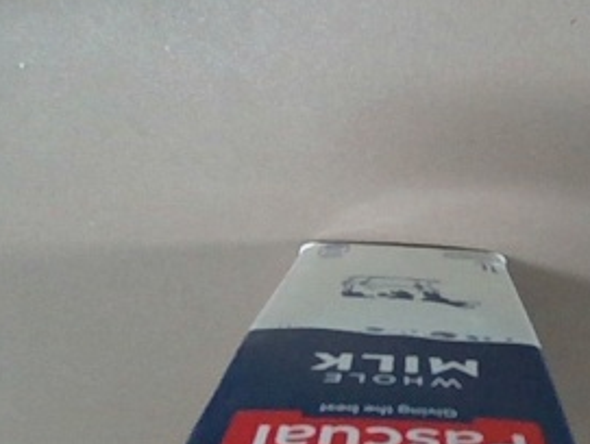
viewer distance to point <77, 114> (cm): 32.3
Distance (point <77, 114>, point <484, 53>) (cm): 14.7
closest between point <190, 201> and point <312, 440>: point <312, 440>
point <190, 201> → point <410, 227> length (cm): 8.1
